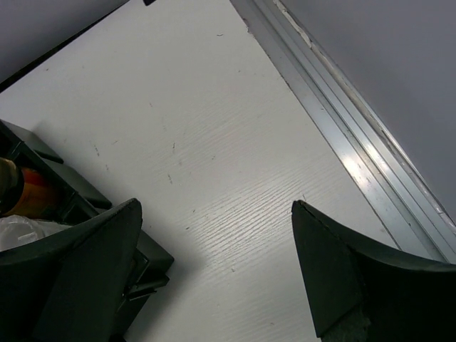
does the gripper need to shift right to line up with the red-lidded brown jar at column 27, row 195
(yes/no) No
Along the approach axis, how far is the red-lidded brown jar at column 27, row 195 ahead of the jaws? Approximately 83 mm.
